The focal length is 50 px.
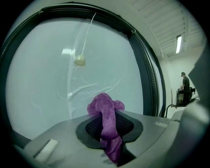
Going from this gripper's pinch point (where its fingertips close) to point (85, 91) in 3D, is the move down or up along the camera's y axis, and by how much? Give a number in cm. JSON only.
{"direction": "up", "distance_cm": 3.2}

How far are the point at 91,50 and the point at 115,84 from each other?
164 mm

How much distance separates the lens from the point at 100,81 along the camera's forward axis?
0.530ft

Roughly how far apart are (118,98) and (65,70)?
0.665 ft

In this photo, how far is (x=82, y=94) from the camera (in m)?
0.131

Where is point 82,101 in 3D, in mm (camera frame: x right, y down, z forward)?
(-65, 49, 127)

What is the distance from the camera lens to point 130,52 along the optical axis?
0.296 meters

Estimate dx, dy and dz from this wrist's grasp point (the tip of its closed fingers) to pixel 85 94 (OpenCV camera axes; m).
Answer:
(-0.065, -0.024, 0.024)

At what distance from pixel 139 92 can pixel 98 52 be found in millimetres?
301

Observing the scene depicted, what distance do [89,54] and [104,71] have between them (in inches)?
3.31

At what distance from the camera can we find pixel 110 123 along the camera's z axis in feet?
0.279

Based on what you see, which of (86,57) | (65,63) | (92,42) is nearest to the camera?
(65,63)

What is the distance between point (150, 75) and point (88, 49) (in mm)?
360

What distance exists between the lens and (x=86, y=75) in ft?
0.471

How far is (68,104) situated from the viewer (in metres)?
0.109

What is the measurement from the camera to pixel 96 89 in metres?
0.152

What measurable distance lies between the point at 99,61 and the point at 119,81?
11.0 centimetres

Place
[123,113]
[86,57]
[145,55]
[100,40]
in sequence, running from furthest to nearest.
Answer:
[145,55] → [100,40] → [86,57] → [123,113]

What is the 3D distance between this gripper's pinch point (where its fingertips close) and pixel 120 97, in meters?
0.094

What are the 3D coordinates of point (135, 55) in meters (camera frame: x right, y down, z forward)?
(0.231, -0.220, 0.319)

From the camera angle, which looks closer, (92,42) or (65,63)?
(65,63)

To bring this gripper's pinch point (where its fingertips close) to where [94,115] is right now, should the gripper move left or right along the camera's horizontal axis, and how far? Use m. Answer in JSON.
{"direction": "left", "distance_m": 0.028}

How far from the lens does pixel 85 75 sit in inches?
5.62

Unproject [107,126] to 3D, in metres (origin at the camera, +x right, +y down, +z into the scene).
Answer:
(0.003, 0.086, 0.083)

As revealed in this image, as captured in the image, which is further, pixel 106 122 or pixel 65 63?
pixel 65 63

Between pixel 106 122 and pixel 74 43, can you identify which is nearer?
pixel 106 122

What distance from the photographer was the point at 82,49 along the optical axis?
0.487ft
